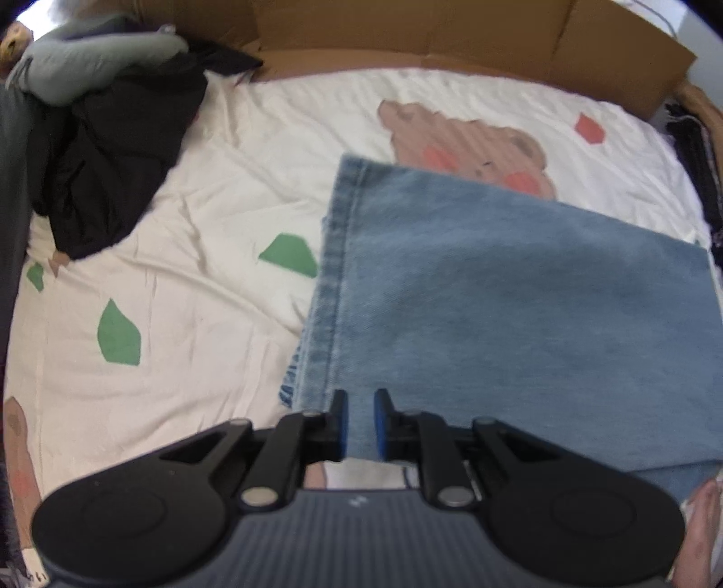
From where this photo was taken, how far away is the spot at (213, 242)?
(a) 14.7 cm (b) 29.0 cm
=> b
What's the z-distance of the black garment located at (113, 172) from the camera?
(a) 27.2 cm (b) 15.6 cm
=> a
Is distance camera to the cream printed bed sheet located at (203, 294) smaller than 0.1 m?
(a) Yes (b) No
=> b
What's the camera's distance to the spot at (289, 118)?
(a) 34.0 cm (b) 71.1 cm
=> a
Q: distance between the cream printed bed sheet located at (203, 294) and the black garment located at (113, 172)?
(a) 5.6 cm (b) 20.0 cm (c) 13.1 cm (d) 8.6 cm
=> b
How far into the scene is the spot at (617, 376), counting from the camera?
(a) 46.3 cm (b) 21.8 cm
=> b
